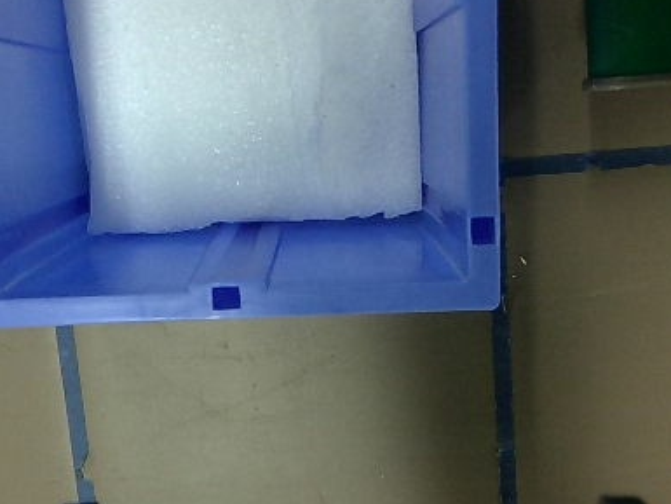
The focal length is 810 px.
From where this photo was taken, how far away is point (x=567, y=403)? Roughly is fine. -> 46 cm.
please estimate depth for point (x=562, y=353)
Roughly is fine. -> 45 cm.
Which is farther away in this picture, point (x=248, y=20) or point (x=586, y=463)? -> Point (x=586, y=463).
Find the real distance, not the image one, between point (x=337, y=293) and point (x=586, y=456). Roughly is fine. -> 24 cm.
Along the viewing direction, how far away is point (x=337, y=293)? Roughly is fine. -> 30 cm.
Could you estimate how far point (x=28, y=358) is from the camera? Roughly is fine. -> 44 cm.
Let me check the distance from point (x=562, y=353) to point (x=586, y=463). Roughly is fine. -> 7 cm.
